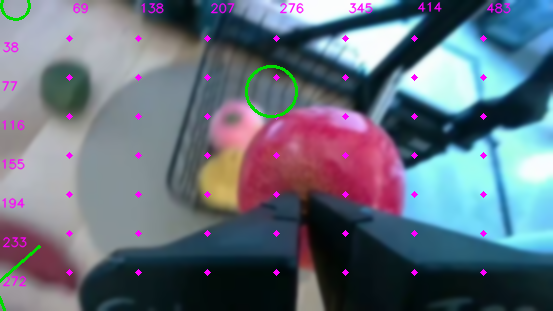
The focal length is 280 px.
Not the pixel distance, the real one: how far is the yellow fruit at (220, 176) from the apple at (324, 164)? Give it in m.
~0.24m.

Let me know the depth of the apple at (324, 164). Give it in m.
~0.13m.

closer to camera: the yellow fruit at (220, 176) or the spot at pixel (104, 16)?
The yellow fruit at (220, 176).

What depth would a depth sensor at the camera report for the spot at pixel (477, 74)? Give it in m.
~2.44m.

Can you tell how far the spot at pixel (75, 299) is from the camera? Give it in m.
~0.29m.

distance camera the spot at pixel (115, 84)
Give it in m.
~0.41m.

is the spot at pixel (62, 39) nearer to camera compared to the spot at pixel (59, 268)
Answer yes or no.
No.

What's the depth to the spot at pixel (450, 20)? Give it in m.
~0.38m.

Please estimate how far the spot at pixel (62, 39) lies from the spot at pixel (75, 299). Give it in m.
~0.35m.

